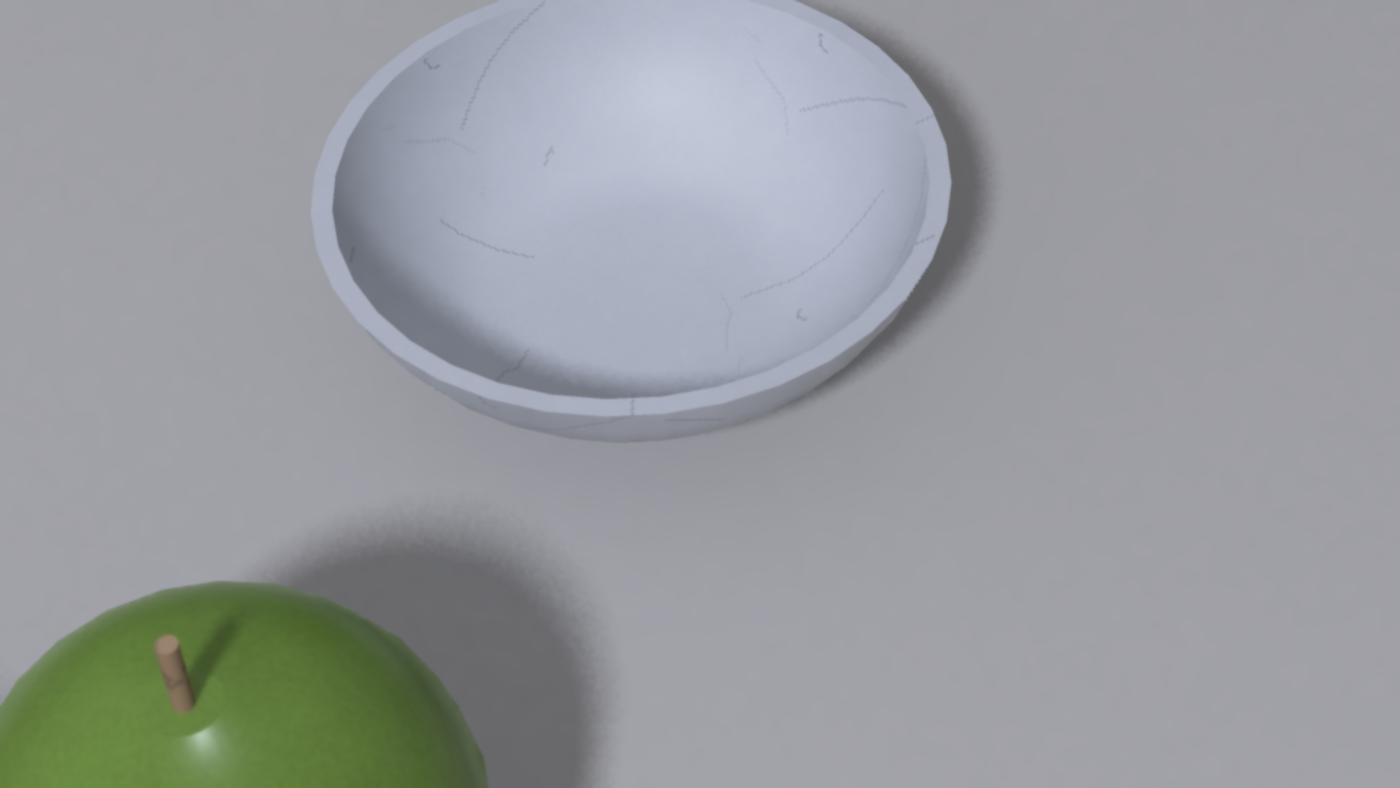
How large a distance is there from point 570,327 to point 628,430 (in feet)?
0.131

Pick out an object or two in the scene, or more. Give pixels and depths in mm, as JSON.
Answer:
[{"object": "bowl", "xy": [631, 209], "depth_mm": 402}]

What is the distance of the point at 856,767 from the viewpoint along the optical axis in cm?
33.7

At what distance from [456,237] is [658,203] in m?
0.031

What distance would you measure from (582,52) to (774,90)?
3.0 centimetres

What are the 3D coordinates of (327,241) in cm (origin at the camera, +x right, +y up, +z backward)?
(-5.1, 2.1, -36.8)

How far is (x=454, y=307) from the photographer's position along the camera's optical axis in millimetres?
386

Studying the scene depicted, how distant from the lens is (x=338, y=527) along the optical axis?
36.7cm

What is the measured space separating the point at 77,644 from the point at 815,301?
13.3cm

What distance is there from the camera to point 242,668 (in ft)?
0.928

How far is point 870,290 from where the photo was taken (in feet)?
1.232

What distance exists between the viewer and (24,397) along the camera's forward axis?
0.386 meters

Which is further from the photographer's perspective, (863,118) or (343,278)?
(863,118)

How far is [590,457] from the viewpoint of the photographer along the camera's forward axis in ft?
1.226

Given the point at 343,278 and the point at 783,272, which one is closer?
the point at 343,278

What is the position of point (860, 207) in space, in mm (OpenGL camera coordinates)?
(23, 27, -389)

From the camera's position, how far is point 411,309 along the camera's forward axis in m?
0.379

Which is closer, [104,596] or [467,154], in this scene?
[104,596]
